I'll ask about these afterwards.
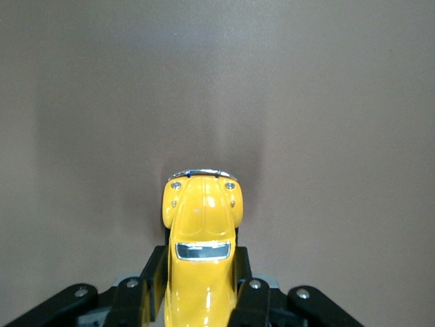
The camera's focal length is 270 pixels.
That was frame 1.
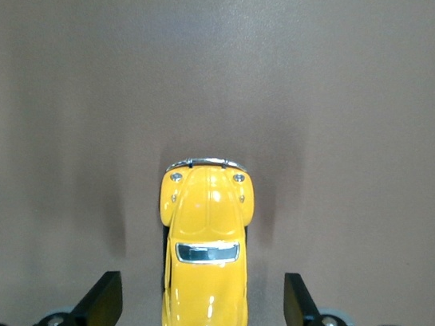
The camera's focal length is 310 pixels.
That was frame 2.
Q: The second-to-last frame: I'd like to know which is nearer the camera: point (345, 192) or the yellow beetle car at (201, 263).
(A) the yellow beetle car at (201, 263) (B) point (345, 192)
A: (A) the yellow beetle car at (201, 263)
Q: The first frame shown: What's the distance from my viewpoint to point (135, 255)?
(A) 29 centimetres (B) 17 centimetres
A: (B) 17 centimetres
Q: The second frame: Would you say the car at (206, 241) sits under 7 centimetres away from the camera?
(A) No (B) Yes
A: (A) No
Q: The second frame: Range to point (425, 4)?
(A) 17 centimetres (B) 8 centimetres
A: (A) 17 centimetres
